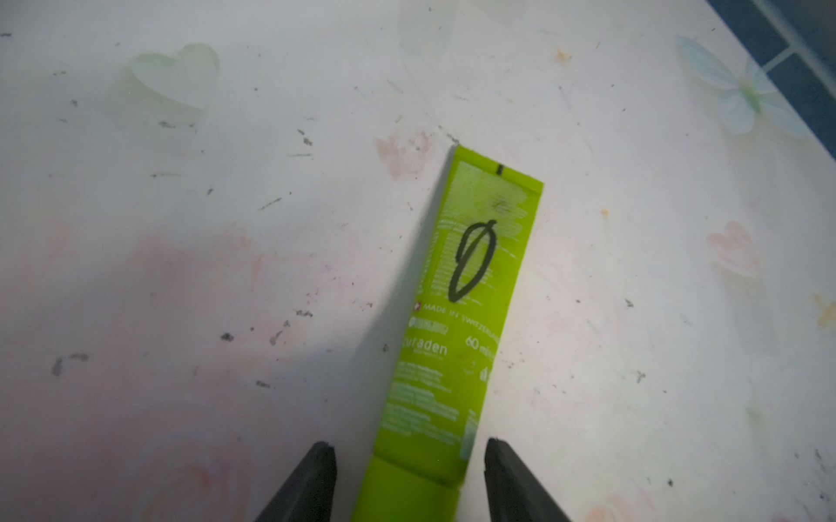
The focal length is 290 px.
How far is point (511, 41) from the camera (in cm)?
17.2
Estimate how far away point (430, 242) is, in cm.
12.2
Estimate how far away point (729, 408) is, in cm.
13.6
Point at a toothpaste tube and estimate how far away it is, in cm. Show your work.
Pixel: (466, 289)
Opposite edges: (405, 334), (494, 358)
Span in pixels = √((494 − 405)² + (358 − 334)²) = 92 px
Actual span ≈ 3.4 cm
Depth = focal length × actual span / span in pixels = 290 × 3.4 / 92 = 10.7 cm
